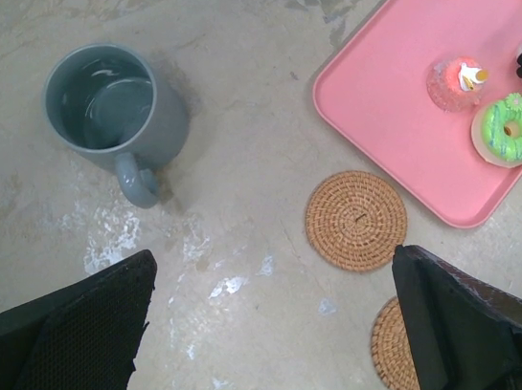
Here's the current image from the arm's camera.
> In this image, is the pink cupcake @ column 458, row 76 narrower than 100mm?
yes
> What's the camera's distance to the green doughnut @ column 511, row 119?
Somewhere near 402mm.
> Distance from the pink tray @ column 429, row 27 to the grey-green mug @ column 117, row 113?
Estimated: 332mm.
